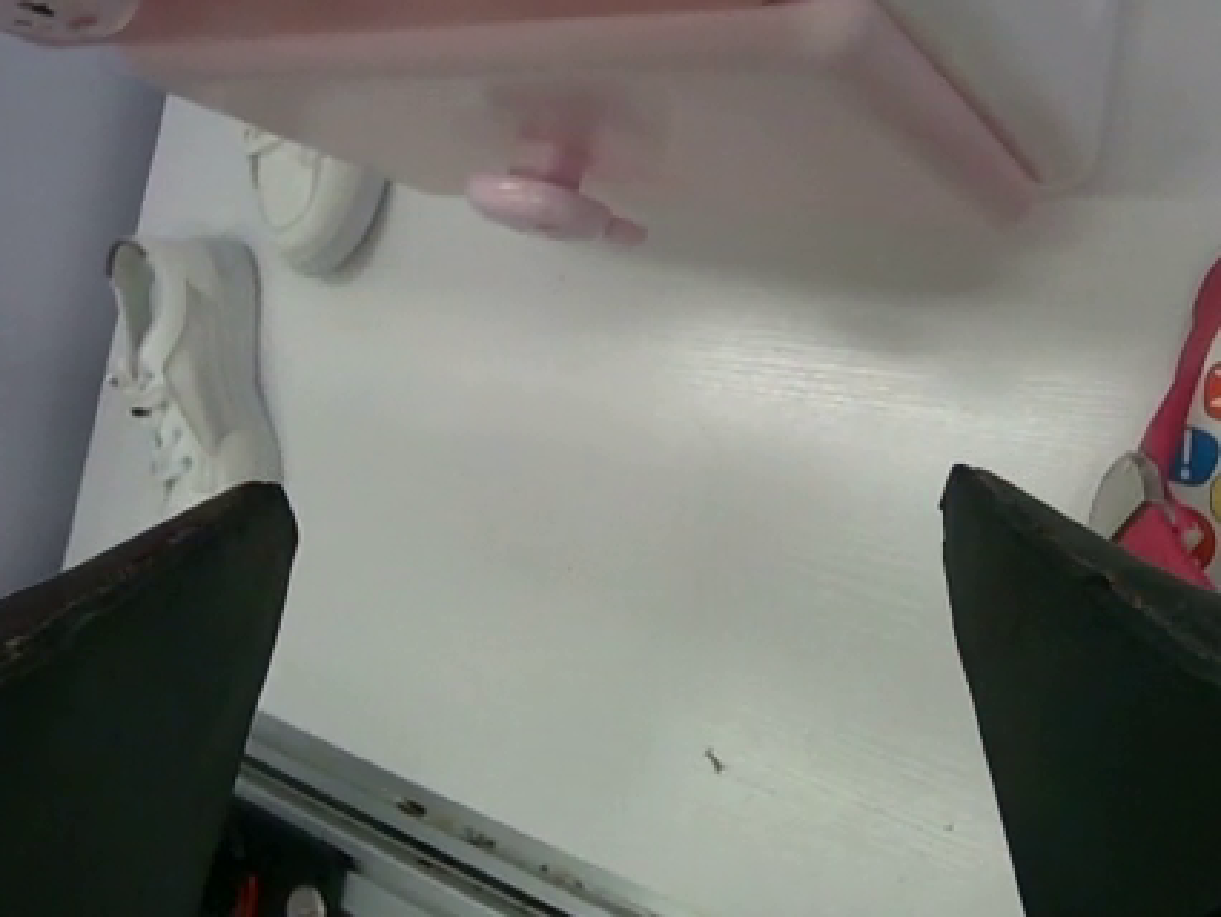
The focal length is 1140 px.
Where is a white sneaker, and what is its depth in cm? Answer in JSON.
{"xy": [184, 351], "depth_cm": 71.0}
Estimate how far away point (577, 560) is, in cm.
59.9
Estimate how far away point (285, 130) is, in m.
0.466
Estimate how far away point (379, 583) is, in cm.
67.3
